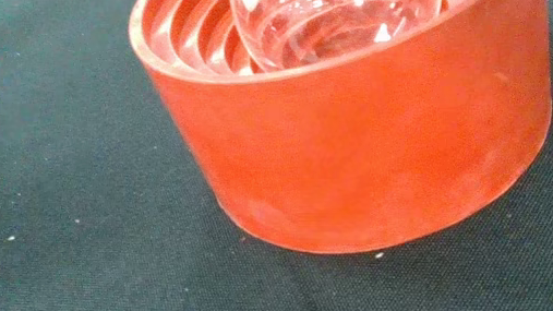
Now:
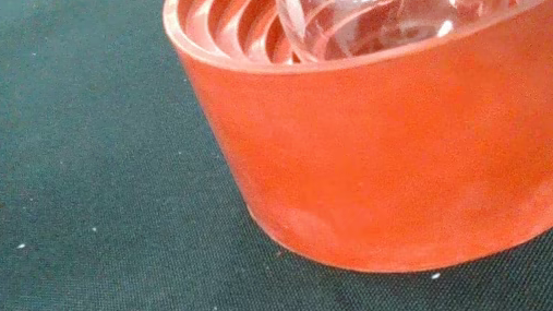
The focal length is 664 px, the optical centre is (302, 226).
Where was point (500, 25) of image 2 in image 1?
[414, 39]
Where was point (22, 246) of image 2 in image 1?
[12, 238]
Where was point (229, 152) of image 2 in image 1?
[194, 149]
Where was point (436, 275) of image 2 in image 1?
[380, 254]
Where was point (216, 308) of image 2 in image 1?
[187, 289]
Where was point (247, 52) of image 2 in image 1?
[207, 59]
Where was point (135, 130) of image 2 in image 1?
[114, 126]
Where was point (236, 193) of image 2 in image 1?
[205, 185]
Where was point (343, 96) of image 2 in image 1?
[283, 102]
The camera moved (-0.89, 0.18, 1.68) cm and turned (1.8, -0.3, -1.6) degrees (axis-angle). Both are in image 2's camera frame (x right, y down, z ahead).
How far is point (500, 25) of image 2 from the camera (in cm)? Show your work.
Same point in image 1: (414, 39)
Lens distortion: small
Corrected for the turn = (414, 39) rotated by (-1.8, 0.3, 1.6) degrees = (421, 64)
Parallax in x = 421 − 500 = -79 px
Pixels from centre = 421 − 302 = 119 px
Depth = (focal length × move right − pixels from centre × move ahead) / parallax = (664 × (-0.89) − 119 × 1.68) / (-79) = (-590.96 − 199.92) / (-79) = -790.88 / (-79) = 10.0 cm
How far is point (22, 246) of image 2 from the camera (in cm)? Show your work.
Same point in image 1: (12, 238)
Lens distortion: small
Corrected for the turn = (12, 238) rotated by (-1.8, 0.3, 1.6) degrees = (15, 251)
Parallax in x = 15 − 22 = -7 px, too small to triangulate
Depth by eye ≈ 18.0 cm
